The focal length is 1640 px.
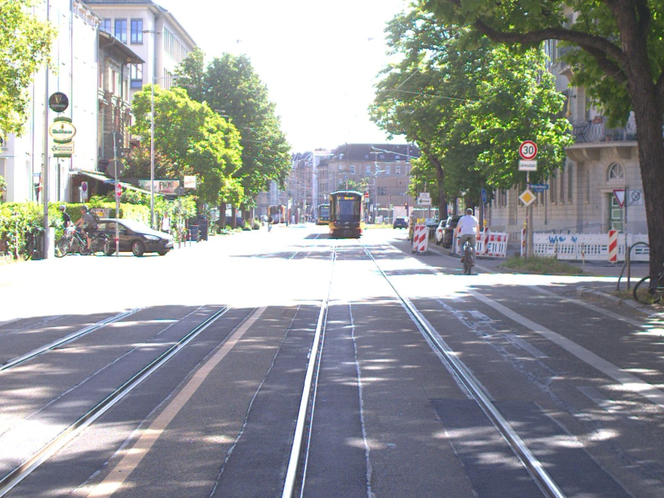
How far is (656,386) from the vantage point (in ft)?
49.9

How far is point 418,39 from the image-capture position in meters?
78.2

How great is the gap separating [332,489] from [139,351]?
9.13m

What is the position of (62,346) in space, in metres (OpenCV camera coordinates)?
(-3.08, 1.11, 18.67)

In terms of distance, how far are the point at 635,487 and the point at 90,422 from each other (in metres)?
4.41

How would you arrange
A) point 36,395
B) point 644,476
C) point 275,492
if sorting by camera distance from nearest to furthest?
point 275,492 → point 644,476 → point 36,395

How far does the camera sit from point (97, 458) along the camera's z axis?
10212 millimetres

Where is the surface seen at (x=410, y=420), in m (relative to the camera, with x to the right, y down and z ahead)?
(0.59, 1.28, 12.34)

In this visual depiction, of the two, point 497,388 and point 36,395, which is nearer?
point 36,395

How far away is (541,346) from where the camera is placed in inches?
764

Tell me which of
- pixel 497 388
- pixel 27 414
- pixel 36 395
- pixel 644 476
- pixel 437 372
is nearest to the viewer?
pixel 644 476

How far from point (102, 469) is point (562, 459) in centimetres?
295

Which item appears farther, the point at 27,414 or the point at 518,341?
the point at 518,341

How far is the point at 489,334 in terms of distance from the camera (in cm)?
2137

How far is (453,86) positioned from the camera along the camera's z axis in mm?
73826

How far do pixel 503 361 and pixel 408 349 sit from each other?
1799 millimetres

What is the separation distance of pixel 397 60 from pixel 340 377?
2551 inches

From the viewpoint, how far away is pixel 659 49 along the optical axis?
30366mm

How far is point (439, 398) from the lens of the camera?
45.5 ft

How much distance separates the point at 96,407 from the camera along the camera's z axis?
510 inches

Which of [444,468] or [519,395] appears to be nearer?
[444,468]

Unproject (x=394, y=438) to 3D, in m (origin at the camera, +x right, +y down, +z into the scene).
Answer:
(0.43, 1.30, 11.38)

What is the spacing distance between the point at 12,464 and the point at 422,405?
4.39 metres
